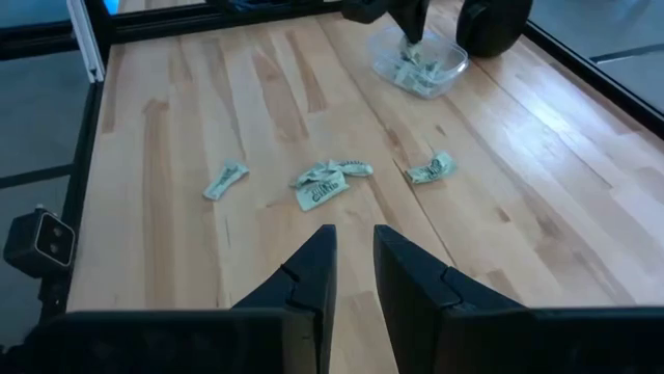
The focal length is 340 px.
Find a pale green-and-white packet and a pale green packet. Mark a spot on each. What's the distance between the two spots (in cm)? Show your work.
Pale green-and-white packet: at (233, 170), depth ≈ 40.5 cm
Pale green packet: at (422, 175), depth ≈ 39.9 cm
Difference in the image plane ≈ 22.5 cm
Depth difference = 40.5 - 39.9 = 0.6 cm
Straight-line distance = sqrt(difference in the image plane^2 + depth difference^2) = sqrt(22.5^2 + 0.6^2) = 22.5 cm
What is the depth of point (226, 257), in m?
0.340
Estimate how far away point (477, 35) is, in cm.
52.1
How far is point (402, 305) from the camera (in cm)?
8.1
